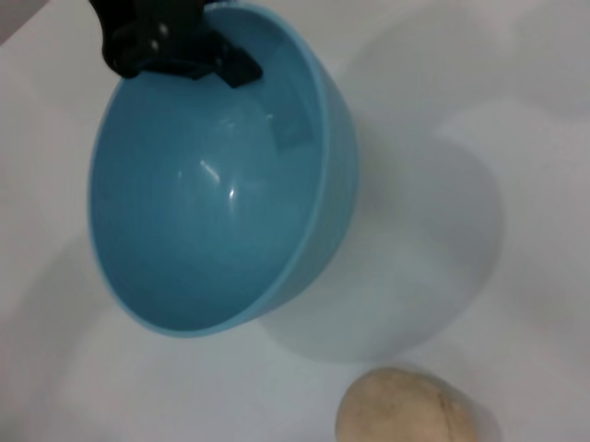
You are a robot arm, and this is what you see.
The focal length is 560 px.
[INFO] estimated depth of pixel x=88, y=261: 433 mm
